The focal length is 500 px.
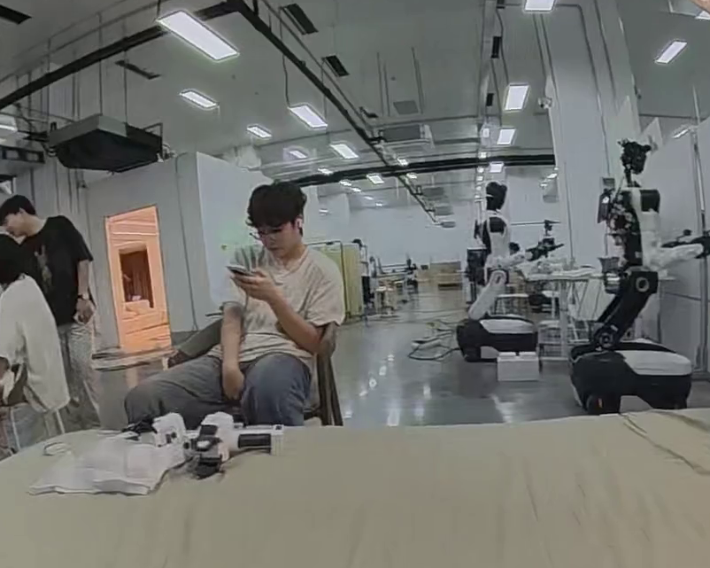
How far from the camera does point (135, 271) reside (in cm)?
769.3

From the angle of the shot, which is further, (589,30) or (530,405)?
(589,30)

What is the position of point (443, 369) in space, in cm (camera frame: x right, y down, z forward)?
(76.5, 70.9, 421.9)

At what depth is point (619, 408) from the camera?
2477mm

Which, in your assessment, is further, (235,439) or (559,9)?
(559,9)

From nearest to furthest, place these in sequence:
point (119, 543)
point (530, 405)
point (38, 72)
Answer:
point (119, 543), point (530, 405), point (38, 72)

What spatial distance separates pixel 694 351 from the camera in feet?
10.619

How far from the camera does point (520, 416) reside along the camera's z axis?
2.713 meters

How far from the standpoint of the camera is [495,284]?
426.0cm

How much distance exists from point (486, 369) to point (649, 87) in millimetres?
5948

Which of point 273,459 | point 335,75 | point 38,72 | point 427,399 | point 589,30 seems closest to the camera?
point 273,459

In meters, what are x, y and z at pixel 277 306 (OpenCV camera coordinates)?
(-0.275, 0.075, 1.782)

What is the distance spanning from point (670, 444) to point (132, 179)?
8239mm

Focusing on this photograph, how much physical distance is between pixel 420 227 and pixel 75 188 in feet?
18.673

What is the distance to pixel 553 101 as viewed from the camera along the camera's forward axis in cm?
588.2

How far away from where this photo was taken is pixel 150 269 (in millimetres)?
7684

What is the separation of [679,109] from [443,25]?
12.678 feet

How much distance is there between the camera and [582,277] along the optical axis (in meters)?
3.737

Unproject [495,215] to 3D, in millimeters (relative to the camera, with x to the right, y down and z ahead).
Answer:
(1202, -617, 4277)

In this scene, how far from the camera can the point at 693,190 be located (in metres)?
3.126

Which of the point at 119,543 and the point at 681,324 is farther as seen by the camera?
the point at 681,324

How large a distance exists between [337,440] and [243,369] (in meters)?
0.662

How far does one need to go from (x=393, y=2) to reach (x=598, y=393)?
655.8 cm
